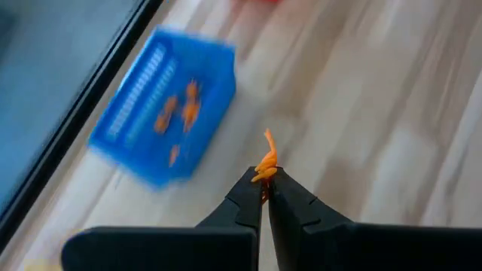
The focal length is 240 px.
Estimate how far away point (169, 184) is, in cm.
27.9
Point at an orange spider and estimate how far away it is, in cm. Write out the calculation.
Position in the image: (161, 124)
Edges: (158, 132), (174, 96)
Apparent size = sqrt((174 - 158)^2 + (132 - 96)^2) = 39 px
Actual size ≈ 4.9 cm
Distance from the camera = focal length * actual size / apparent size = 240 * 4.9 / 39 = 30.2 cm
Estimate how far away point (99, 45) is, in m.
1.699
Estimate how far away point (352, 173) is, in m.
0.226
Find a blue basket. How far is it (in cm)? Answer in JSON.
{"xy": [179, 59], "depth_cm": 31.0}
